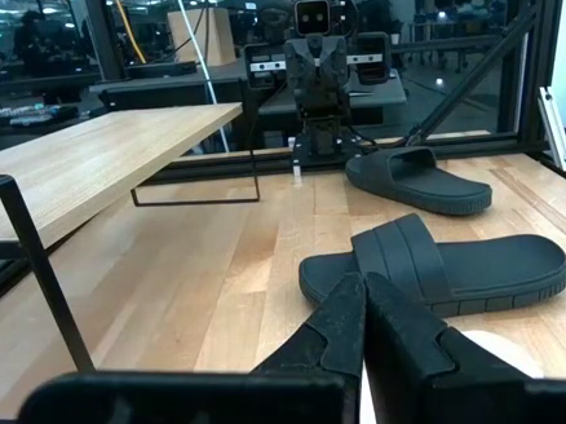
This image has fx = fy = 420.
Which half of the photo, right or left, would you crop off to get rid of the black slide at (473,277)?
A: left B: right
Answer: B
Were the black slide exchanged with an item placed at the very middle of the picture, in which direction, right or left, would the item be carried?
A: right B: left
Answer: A
Suppose the black footbed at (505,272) moved straight down the image without any sideways drift. Would it end up in the left half of the frame?
A: yes B: no
Answer: B
